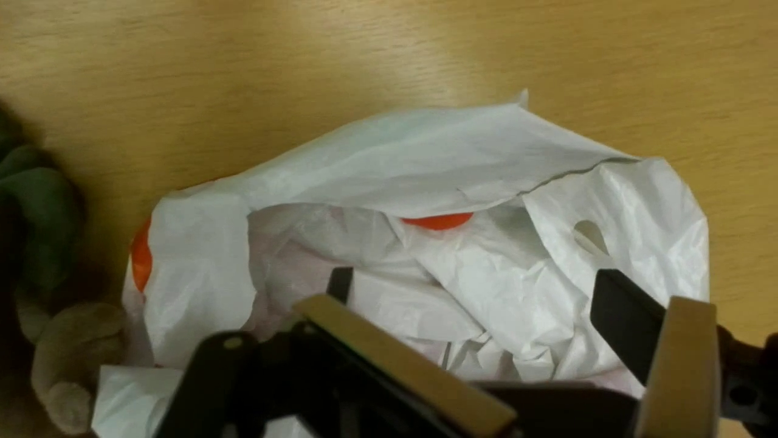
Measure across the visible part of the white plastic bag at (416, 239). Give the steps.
True span: about 27.5 cm
Edge pixels: (150, 224), (707, 256)
Apparent span = sqrt((707 - 150)^2 + (256 - 224)^2) = 558 px
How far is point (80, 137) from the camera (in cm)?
26.7
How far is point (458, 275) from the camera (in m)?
0.271
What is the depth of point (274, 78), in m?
0.275
